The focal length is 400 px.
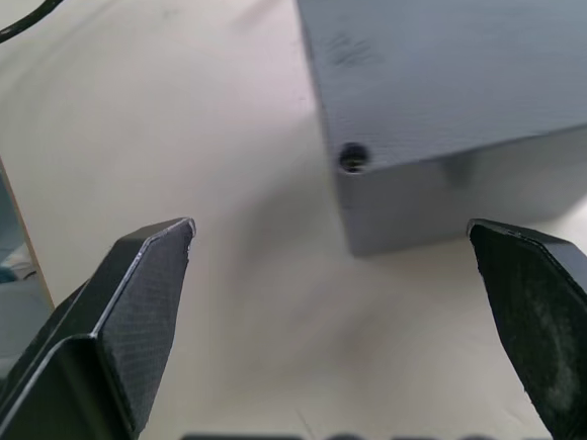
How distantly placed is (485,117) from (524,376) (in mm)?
52

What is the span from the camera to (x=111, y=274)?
0.221ft

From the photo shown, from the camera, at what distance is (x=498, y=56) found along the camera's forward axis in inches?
3.46

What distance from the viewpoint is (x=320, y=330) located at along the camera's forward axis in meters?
0.122

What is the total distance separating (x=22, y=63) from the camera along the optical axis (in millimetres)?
211

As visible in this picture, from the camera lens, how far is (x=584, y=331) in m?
0.062

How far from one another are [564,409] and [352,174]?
0.184ft

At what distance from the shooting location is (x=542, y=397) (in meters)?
0.072

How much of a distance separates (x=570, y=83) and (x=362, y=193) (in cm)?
4.9

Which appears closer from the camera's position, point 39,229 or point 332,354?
point 332,354

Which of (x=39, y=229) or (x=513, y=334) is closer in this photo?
(x=513, y=334)

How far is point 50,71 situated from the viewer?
206 mm

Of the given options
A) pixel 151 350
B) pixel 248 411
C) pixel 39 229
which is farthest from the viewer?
pixel 39 229

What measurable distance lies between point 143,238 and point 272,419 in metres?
0.071

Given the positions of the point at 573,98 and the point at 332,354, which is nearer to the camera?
the point at 573,98

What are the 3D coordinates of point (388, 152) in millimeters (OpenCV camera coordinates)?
(20, -14, 84)

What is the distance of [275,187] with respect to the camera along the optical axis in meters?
0.146

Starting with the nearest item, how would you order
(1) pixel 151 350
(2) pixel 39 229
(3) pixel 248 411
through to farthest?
1. (1) pixel 151 350
2. (3) pixel 248 411
3. (2) pixel 39 229

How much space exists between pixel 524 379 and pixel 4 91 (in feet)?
0.846

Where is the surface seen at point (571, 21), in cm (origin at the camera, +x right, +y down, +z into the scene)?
(6.3, -4.5, 8.8)

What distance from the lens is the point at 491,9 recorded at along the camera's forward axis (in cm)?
9.3

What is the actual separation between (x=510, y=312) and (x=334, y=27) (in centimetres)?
8.0

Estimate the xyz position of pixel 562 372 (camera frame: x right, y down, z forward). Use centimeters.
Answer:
(4.6, 2.6, 6.8)
